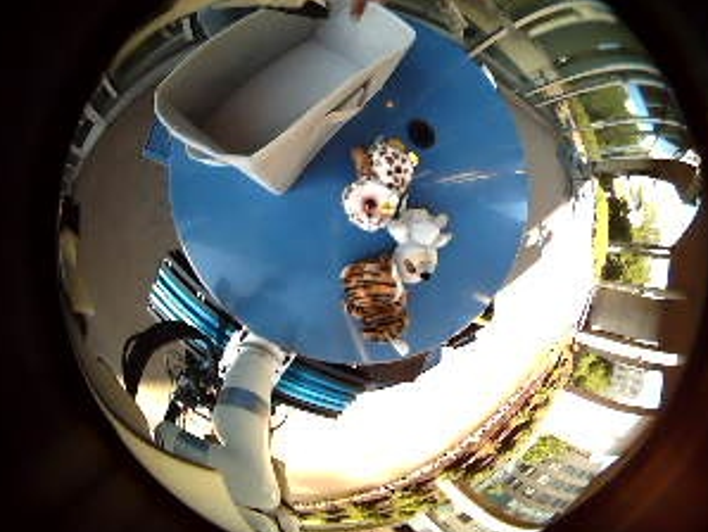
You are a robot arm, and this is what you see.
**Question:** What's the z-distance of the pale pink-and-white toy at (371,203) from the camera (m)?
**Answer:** 0.265

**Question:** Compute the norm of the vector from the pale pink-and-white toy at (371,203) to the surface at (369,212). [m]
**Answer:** 0.016

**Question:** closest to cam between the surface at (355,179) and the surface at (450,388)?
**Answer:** surface at (355,179)

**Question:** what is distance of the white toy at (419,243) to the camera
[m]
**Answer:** 0.309

